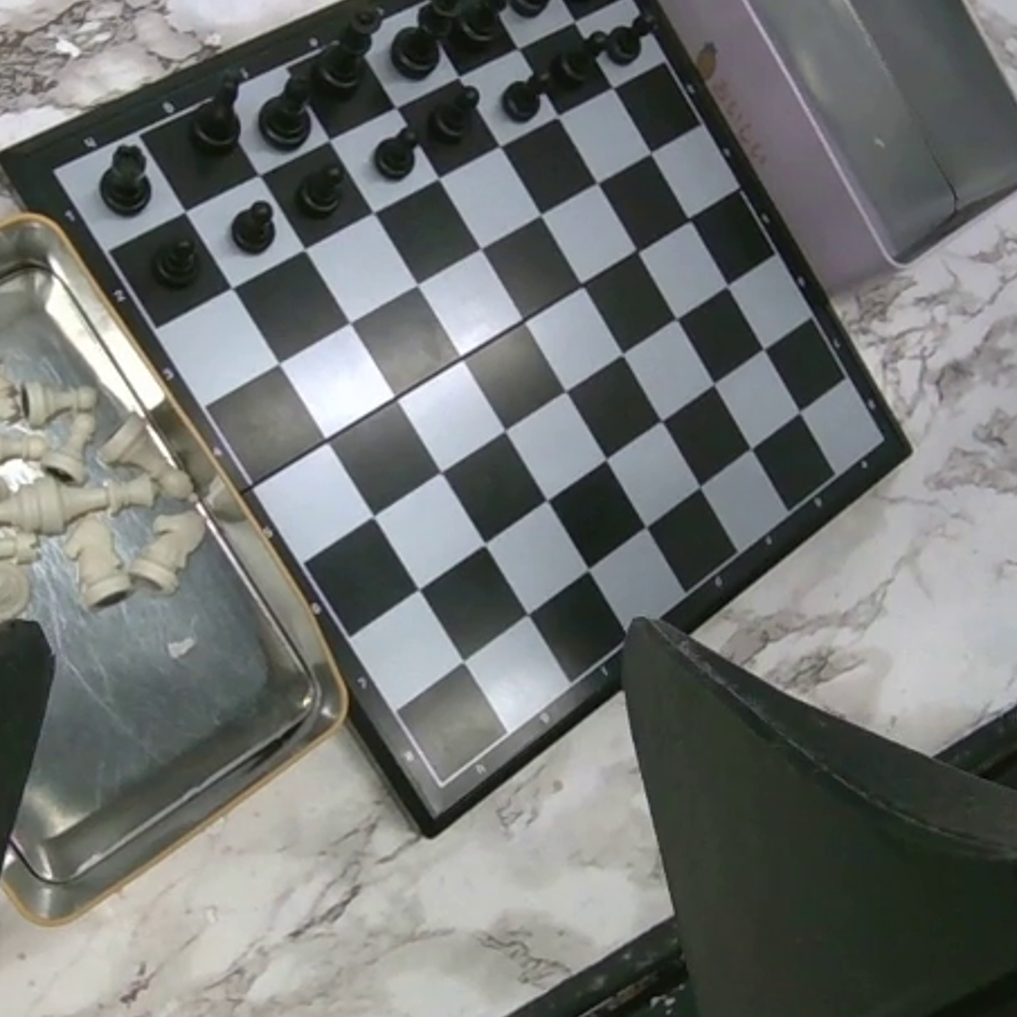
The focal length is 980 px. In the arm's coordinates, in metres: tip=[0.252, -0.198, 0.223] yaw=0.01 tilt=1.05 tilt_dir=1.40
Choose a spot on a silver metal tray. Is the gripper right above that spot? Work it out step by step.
Silver metal tray: pixel (194, 700)
Where the gripper would land: (177, 655)
Gap right in the image ~ 0.007 m
Gap up in the image ~ -0.015 m
Image right, in the arm's axes = (cos(yaw), sin(yaw)) = (cos(0.01), sin(0.01)) = (1.000, 0.010)
Image up, in the arm's axes = (-sin(yaw), cos(yaw)) = (-0.010, 1.000)
Move = gap right * image right + gap up * image up = 0.007 * (1.000, 0.010) + (-0.015) * (-0.010, 1.000) = (0.007, -0.015) m
Goal = tip + move = (0.252, -0.198) + (0.007, -0.015) = (0.259, -0.213) m
Distance to move = sqrt(0.007**2 + (-0.015)**2) = 0.017 m
Lined up (within 0.02 m)? 0.017 < 0.02, so yes
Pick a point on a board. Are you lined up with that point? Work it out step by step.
Board: pixel (527, 392)
Where the gripper would land: (177, 655)
Gap right in the image ~ 0.129 m
Gap up in the image ~ 0.101 m
Image right, in the arm's axes = (cos(yaw), sin(yaw)) = (cos(0.01), sin(0.01)) = (1.000, 0.010)
Image up, in the arm's axes = (-sin(yaw), cos(yaw)) = (-0.010, 1.000)
Move = gap right * image right + gap up * image up = 0.129 * (1.000, 0.010) + 0.101 * (-0.010, 1.000) = (0.128, 0.102) m
Goal = tip + move = (0.252, -0.198) + (0.128, 0.102) = (0.380, -0.096) m
Distance to move = sqrt(0.128**2 + 0.102**2) = 0.164 m
Lined up (within 0.02 m)? 0.164 >= 0.02, so no
